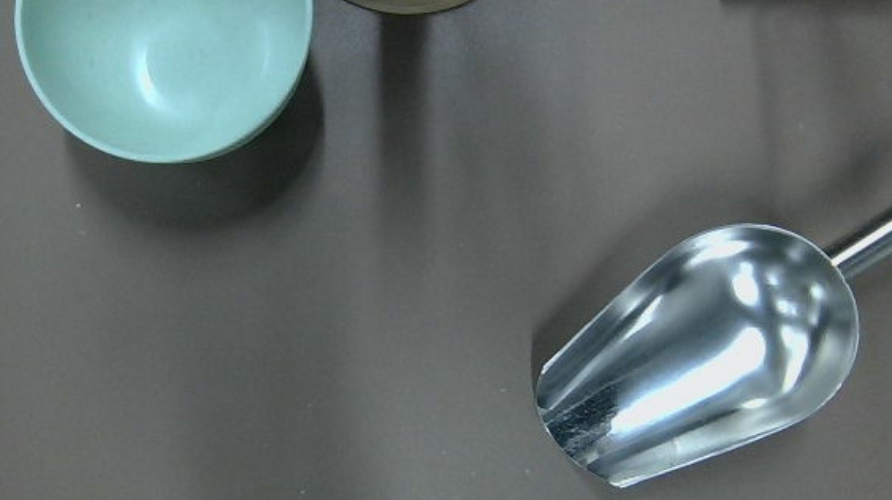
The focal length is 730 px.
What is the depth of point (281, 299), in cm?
37.7
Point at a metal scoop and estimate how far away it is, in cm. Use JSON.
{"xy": [702, 352], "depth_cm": 34.7}
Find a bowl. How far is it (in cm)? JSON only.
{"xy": [163, 37], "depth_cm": 37.5}
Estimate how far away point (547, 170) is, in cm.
37.5
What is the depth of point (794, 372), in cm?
34.1
